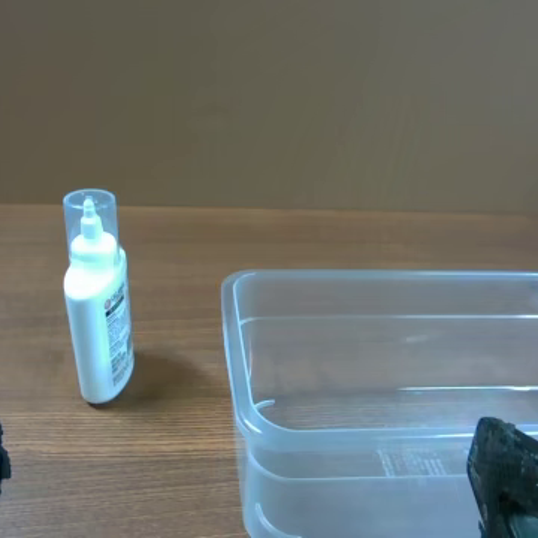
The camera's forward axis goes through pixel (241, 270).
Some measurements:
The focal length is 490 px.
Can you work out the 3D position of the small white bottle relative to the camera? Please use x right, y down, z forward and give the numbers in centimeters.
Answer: (-8.6, 0.7, 28.5)
